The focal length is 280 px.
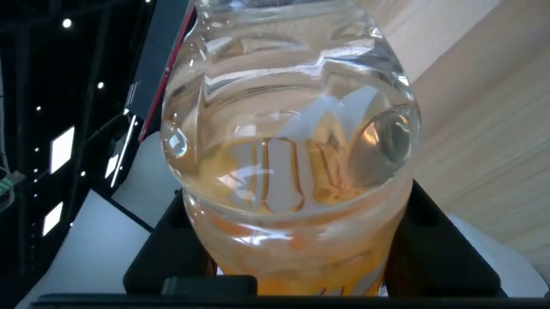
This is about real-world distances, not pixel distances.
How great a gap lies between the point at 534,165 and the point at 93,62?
423.1 centimetres

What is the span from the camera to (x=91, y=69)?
351.3 cm

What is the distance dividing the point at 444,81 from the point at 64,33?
3595mm

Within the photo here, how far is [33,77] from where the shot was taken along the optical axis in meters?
2.792

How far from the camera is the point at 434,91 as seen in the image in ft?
1.255

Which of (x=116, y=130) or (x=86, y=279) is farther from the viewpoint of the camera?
(x=116, y=130)

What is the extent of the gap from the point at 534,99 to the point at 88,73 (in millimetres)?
4248

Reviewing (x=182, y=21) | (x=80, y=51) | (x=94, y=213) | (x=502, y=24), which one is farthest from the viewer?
(x=80, y=51)

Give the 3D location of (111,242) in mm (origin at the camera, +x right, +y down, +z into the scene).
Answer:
(-359, 194, 622)

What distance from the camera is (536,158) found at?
8.60 inches

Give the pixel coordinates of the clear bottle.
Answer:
(292, 163)

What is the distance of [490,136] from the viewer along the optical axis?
0.263 meters

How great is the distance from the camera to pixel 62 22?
278.2cm

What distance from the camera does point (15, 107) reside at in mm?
2784

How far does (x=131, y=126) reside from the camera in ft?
16.781

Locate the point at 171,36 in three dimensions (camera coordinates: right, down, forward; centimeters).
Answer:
(-71.3, -82.2, 196.4)

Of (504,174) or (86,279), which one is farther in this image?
(86,279)

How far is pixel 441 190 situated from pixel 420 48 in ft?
0.635
